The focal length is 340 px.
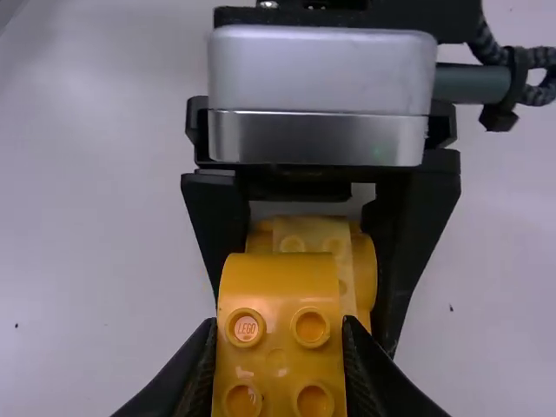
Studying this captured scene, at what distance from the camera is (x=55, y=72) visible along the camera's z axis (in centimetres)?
26.2

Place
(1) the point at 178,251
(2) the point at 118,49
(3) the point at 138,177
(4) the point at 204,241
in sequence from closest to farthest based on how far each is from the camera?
1. (4) the point at 204,241
2. (1) the point at 178,251
3. (3) the point at 138,177
4. (2) the point at 118,49

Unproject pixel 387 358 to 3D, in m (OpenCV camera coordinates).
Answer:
(0.022, 0.030, 0.069)

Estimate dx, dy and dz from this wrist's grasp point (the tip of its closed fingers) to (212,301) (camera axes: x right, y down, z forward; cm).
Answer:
(-3.3, 0.9, 7.2)

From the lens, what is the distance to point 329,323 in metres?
0.084

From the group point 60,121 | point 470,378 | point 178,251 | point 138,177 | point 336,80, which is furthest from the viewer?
point 60,121

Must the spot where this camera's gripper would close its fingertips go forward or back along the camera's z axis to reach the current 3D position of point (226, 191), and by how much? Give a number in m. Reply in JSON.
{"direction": "forward", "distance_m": 0.024}

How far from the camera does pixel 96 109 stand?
24.0cm

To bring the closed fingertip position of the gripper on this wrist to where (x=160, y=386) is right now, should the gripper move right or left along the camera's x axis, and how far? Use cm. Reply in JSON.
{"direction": "left", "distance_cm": 2.2}

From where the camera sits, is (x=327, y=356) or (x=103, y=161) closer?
(x=327, y=356)

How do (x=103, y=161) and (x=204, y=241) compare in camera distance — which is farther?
(x=103, y=161)

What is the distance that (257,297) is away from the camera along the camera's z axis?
0.292ft

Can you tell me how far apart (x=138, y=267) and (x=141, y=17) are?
243 millimetres

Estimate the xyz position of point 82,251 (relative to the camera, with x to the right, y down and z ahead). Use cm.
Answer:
(-10.6, 2.1, 18.2)

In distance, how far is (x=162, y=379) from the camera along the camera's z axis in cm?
6.2

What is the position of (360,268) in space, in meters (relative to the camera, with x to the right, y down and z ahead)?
(0.030, 0.021, 0.127)

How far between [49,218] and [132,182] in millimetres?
50

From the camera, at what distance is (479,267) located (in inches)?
6.83

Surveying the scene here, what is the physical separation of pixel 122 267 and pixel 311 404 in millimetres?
133

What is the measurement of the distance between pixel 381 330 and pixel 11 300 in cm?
17.7

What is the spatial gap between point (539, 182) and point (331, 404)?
0.198 m

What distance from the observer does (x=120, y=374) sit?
0.150 metres

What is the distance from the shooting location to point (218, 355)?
8.5 cm

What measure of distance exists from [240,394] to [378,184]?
0.298ft

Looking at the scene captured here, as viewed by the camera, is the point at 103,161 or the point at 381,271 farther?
the point at 103,161

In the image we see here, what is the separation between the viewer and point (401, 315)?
0.432 ft

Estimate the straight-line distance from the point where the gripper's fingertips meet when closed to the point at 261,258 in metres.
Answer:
0.023
